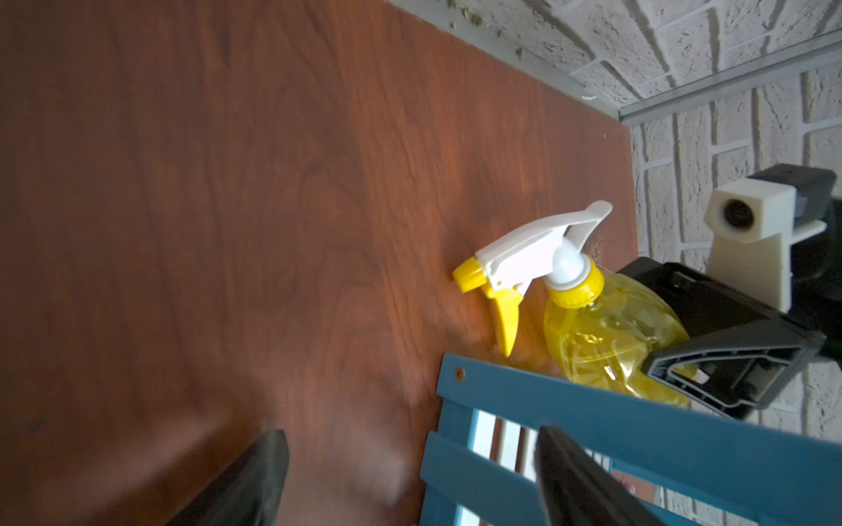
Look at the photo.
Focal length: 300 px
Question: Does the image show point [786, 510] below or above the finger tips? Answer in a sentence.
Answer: In the image, point [786, 510] is below the finger tips.

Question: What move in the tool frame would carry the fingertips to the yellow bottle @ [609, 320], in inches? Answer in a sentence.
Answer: It's 5.1 in right, 1.1 in down and 3.9 in forward.

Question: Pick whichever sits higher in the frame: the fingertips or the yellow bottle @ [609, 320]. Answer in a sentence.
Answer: In the frame, the yellow bottle @ [609, 320] appears higher than the fingertips.

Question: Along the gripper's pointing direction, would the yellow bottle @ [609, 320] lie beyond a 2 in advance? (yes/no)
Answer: Yes

